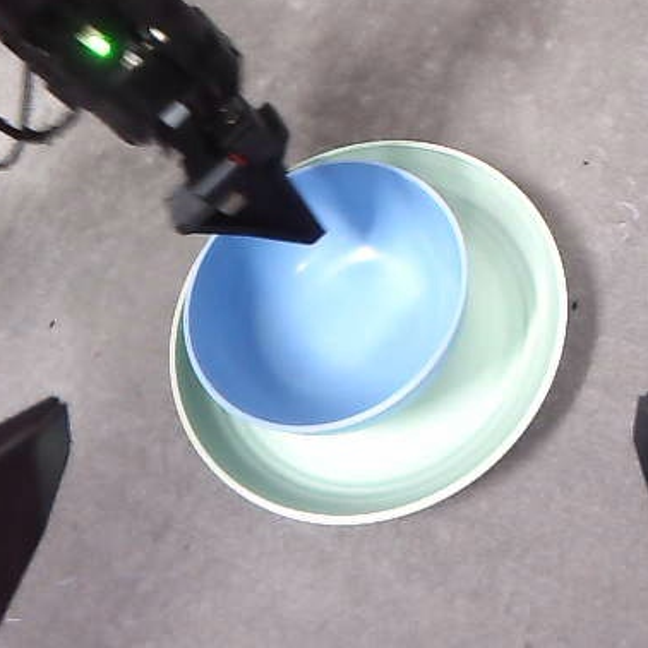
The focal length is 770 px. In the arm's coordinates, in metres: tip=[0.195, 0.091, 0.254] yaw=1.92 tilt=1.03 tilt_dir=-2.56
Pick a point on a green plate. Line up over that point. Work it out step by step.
Green plate: at (384, 468)
Where the gripper would land: (556, 638)
Gap right in the picture ≈ -0.067 m
Gap up in the picture ≈ 0.071 m
Picture right, in the arm's axes = (cos(yaw), sin(yaw)) = (cos(1.92), sin(1.92)) = (-0.342, 0.940)
Picture up, in the arm's axes = (-sin(yaw), cos(yaw)) = (-0.940, -0.342)
Move = gap right * picture right + gap up * picture up = -0.067 * (-0.342, 0.940) + 0.071 * (-0.940, -0.342) = (-0.044, -0.087) m
Target = tip + move = (0.195, 0.091) + (-0.044, -0.087) = (0.151, 0.004) m
Length of the move = sqrt((-0.044)^2 + (-0.087)^2) = 0.097 m
Lined up before the move (within 0.02 m)? 0.097 >= 0.02, so no
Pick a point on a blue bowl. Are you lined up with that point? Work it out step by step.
Blue bowl: at (309, 338)
Where the gripper would land: (556, 638)
Gap right in the picture ≈ -0.103 m
Gap up in the picture ≈ 0.139 m
Picture right, in the arm's axes = (cos(yaw), sin(yaw)) = (cos(1.92), sin(1.92)) = (-0.342, 0.940)
Picture up, in the arm's axes = (-sin(yaw), cos(yaw)) = (-0.940, -0.342)
Move = gap right * picture right + gap up * picture up = -0.103 * (-0.342, 0.940) + 0.139 * (-0.940, -0.342) = (-0.095, -0.144) m
Target = tip + move = (0.195, 0.091) + (-0.095, -0.144) = (0.100, -0.053) m
Length of the move = sqrt((-0.095)^2 + (-0.144)^2) = 0.173 m
Lined up (within 0.02 m)? 0.173 >= 0.02, so no
